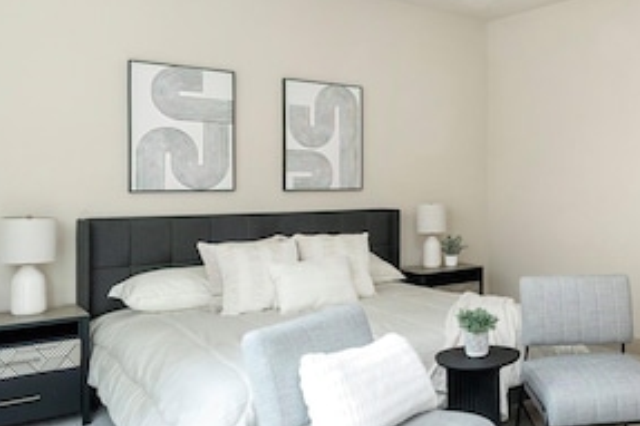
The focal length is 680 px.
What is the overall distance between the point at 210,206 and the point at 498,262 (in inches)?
102

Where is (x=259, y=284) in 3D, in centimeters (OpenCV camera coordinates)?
(-31, 40, 394)

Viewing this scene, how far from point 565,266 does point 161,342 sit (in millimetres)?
3270

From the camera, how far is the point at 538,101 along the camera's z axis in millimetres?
5353

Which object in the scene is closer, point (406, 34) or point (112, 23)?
point (112, 23)

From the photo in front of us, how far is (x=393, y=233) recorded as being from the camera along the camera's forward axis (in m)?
5.21

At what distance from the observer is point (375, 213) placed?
513cm

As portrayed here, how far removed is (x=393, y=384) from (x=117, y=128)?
8.80ft

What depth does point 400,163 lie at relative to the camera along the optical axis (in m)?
5.42

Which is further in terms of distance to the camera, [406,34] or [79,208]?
[406,34]

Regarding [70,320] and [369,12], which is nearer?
[70,320]

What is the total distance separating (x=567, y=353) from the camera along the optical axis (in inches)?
132

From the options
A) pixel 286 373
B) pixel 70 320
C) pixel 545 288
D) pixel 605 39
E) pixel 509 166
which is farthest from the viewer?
pixel 509 166

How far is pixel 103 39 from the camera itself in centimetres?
428

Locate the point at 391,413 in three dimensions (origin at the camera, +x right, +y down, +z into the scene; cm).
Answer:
(25, 68, 229)

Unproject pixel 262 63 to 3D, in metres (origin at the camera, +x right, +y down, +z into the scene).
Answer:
(-0.36, -1.02, 4.78)

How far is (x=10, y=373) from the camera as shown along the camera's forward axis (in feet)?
12.1

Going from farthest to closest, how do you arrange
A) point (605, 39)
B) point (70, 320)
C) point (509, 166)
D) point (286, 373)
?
point (509, 166) > point (605, 39) > point (70, 320) > point (286, 373)

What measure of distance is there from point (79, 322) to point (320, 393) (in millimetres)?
2073

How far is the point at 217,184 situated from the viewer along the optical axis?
15.2 ft

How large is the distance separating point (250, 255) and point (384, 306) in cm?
85

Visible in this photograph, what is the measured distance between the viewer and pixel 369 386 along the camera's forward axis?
2.27 m

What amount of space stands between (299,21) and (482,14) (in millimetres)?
1691
